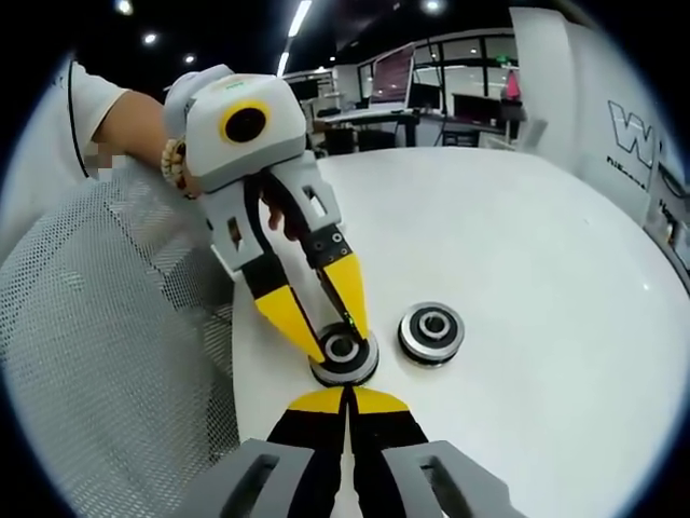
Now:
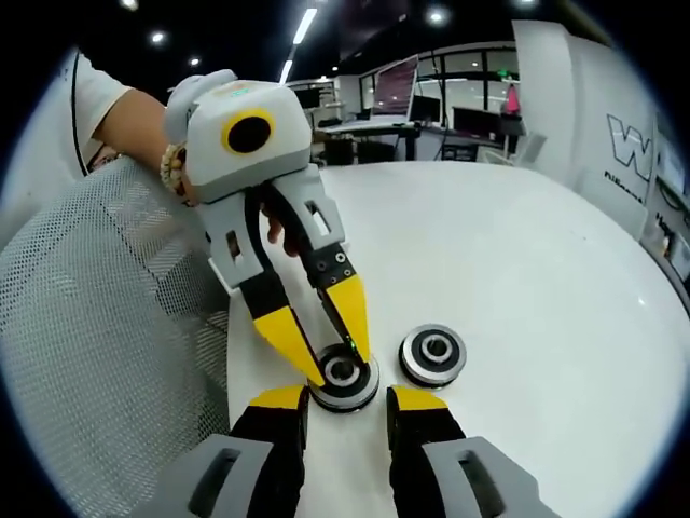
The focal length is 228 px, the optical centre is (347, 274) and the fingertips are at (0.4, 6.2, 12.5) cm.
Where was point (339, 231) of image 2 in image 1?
[335, 213]
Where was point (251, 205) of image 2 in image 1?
[250, 192]
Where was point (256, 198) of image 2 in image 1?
[255, 186]
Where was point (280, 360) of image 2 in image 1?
[281, 339]
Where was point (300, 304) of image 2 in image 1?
[301, 286]
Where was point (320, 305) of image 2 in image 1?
[320, 286]
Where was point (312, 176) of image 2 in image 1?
[308, 162]
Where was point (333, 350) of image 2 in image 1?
[333, 328]
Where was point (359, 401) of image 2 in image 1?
[359, 377]
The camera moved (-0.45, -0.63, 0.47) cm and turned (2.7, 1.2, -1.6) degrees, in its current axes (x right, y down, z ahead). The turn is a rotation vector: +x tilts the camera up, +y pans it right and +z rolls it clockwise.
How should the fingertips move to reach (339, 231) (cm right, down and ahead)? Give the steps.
Match in image 1: (335, 213)
Lens distortion: small
Without the rotation = (335, 213) rotated by (-2.7, -1.2, 1.6) degrees = (332, 224)
Shift in x = 332 − 339 = -7 px, too small to triangulate
Depth by eye ≈ 13.2 cm
Right of the camera = (x − centre x) × depth ÷ focal length = (339 − 347) × 13.2 ÷ 228 = -0.5 cm
Down from the camera = (y − centre y) × depth ÷ focal length = (231 − 274) × 13.2 ÷ 228 = -2.5 cm
From the fingertips = (right, down, depth) − fingertips = (-0.5, -2.5, 13.2) − (0.4, 6.2, 12.5) = (-0.9, -8.7, 0.7) cm
Between the fingers? no
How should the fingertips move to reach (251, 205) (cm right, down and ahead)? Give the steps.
Match in image 1: (250, 192)
Lens distortion: too large to triangulate
Depth by eye ≈ 13.3 cm
Right of the camera ≈ -6.2 cm
Down from the camera ≈ -4.4 cm
From the fingertips = (right, down, depth) − fingertips = (-6.2, -4.4, 13.3) − (0.4, 6.2, 12.5) = (-6.6, -10.6, 0.8) cm
Between the fingers? no
